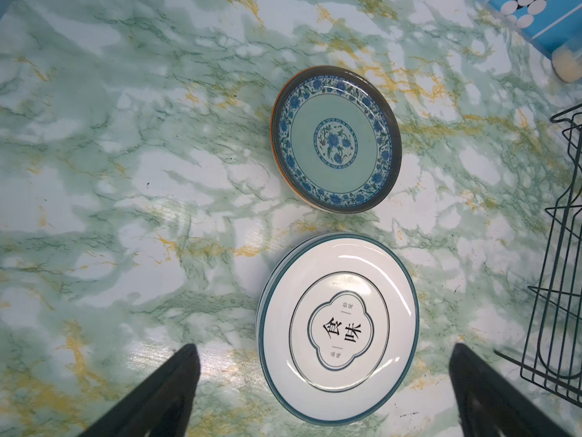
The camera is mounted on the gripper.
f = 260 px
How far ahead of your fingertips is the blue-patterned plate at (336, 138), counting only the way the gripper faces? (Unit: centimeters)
~23.0 centimeters
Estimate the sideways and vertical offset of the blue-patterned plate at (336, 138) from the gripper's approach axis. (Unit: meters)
0.019 meters to the right, then 0.027 meters up
